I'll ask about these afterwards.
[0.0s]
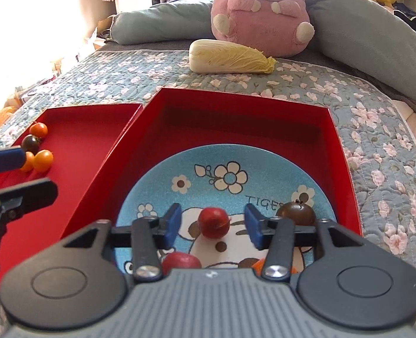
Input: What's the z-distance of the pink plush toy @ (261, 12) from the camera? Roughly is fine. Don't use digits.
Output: forty-eight centimetres
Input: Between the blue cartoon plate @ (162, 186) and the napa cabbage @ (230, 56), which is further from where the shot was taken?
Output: the napa cabbage
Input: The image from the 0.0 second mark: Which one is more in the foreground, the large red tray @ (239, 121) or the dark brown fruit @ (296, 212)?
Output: the dark brown fruit
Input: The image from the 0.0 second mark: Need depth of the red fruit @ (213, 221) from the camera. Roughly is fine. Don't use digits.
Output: eighteen centimetres
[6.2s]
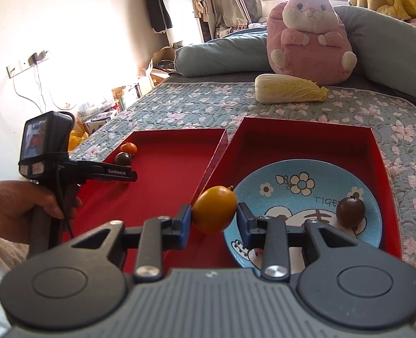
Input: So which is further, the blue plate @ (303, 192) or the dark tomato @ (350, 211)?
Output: the blue plate
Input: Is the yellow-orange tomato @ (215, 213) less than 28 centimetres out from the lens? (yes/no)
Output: yes
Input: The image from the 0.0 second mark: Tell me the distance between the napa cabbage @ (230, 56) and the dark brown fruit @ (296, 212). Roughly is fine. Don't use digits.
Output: thirty-eight centimetres
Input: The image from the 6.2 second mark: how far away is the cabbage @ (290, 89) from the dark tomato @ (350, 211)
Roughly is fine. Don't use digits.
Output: thirty-nine centimetres
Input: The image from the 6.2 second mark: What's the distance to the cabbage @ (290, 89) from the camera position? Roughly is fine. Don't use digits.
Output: fifty-one centimetres
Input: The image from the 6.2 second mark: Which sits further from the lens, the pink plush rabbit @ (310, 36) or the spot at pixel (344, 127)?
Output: the pink plush rabbit @ (310, 36)
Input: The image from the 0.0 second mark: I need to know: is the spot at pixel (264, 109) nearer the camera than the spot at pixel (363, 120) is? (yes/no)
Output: yes
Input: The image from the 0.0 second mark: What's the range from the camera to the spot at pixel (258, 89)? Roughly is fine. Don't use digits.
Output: forty-one centimetres
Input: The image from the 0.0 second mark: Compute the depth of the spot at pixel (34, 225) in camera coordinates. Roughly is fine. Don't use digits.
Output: twenty-one centimetres
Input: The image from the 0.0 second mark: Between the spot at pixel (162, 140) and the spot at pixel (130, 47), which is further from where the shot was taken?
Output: the spot at pixel (130, 47)
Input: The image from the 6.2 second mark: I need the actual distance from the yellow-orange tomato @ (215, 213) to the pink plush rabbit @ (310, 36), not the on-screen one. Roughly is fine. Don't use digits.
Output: sixty-nine centimetres
